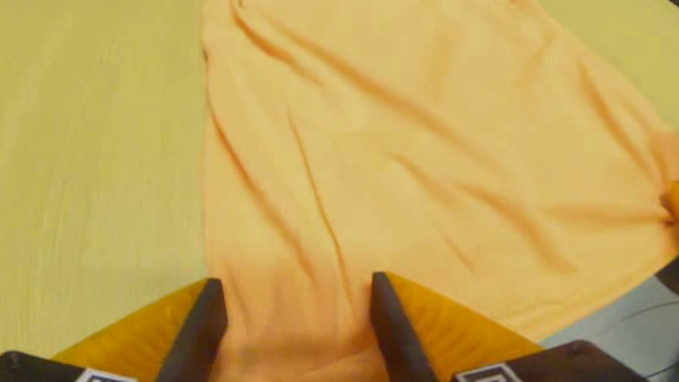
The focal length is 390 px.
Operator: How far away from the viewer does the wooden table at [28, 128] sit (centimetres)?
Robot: 20.0 centimeters
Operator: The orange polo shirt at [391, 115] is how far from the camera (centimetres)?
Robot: 22.7 centimeters
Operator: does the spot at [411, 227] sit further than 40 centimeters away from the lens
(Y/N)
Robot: N
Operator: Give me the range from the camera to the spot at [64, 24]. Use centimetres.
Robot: 27.7 centimeters
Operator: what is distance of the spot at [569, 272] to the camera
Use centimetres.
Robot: 17.1 centimeters
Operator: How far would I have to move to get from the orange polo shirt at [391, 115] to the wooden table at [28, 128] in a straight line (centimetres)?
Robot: 24.7 centimeters
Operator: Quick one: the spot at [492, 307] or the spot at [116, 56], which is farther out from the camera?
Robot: The spot at [116, 56]
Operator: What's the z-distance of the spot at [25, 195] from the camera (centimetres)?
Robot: 17.3 centimeters
